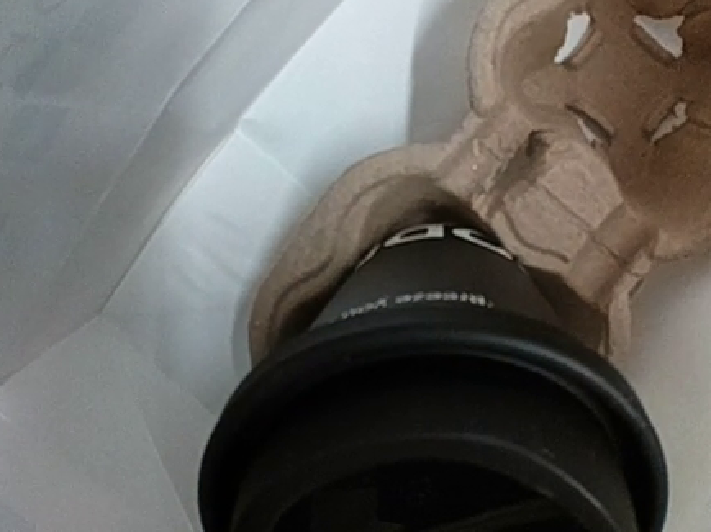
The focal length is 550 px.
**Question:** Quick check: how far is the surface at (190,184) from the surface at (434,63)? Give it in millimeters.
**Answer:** 103 millimetres

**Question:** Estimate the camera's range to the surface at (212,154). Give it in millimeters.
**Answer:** Estimated at 204 millimetres.

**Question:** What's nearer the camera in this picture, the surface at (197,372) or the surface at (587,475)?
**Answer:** The surface at (587,475), by the look of it.

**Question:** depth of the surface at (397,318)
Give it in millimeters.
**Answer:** That's 81 millimetres.

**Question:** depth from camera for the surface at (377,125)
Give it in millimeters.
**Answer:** Maybe 195 millimetres.

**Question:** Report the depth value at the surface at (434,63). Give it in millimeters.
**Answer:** The surface at (434,63) sits about 189 millimetres away.

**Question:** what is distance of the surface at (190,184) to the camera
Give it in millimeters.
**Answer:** Roughly 207 millimetres from the viewpoint.

